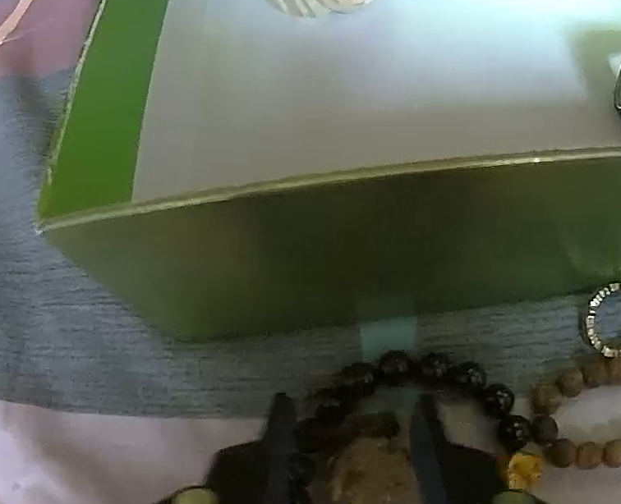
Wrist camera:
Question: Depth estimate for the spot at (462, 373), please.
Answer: 12.8 cm

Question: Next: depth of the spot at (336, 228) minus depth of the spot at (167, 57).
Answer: -7.1 cm

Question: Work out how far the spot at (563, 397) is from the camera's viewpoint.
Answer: 12.4 cm

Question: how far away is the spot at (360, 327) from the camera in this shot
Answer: 14.1 cm

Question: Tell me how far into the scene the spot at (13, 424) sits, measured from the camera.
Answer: 14.1 cm

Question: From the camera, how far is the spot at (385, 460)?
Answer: 12.0 cm

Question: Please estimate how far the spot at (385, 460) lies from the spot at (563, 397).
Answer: 5.3 cm

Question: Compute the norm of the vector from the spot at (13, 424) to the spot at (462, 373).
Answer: 14.3 cm

